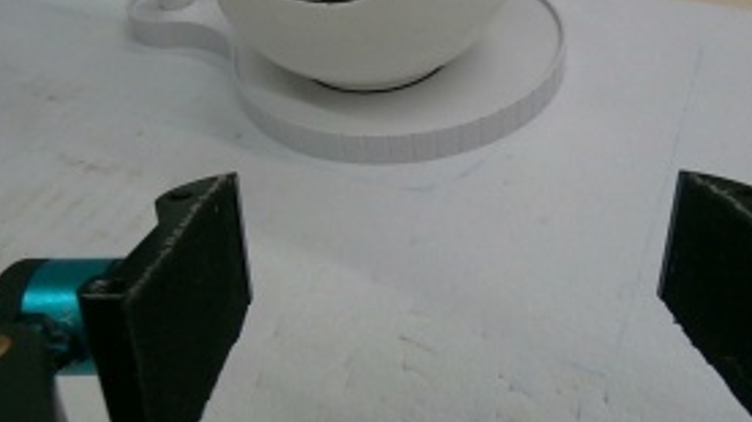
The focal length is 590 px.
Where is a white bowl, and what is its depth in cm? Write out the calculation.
Location: (374, 42)
Edge pixels: (219, 2), (499, 2)
Size in the image = 499 - 219 = 280 px
Actual size ~ 11.0 cm
Distance = focal length * actual size / size in the image = 590 * 11.0 / 280 = 23.2 cm
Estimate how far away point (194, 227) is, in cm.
9.1
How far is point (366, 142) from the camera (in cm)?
24.9
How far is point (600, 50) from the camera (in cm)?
30.0
